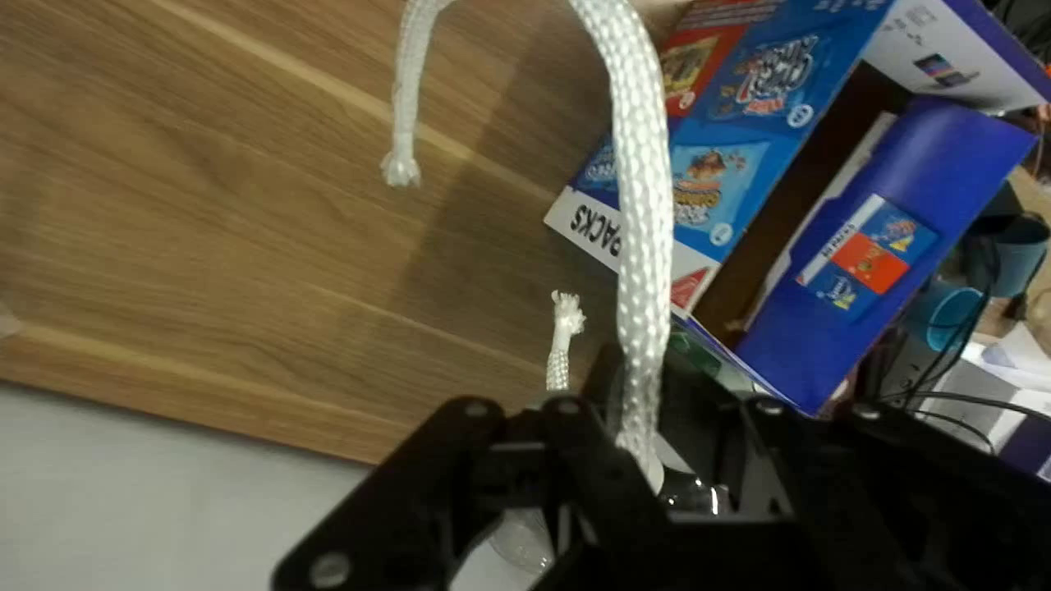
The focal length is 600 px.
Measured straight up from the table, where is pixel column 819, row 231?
It's 16.3 centimetres up.
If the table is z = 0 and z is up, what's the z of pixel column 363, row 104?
It's 0.0 centimetres up.
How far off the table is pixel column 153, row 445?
It's 1.6 centimetres up.
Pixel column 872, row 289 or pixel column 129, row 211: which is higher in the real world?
Pixel column 872, row 289 is higher.
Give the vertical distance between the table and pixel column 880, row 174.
Its height is 17.4 centimetres.
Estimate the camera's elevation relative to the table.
The camera is at 51.2 centimetres.
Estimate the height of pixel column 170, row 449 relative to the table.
Its height is 1.7 centimetres.
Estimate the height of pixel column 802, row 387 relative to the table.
It's 20.3 centimetres up.
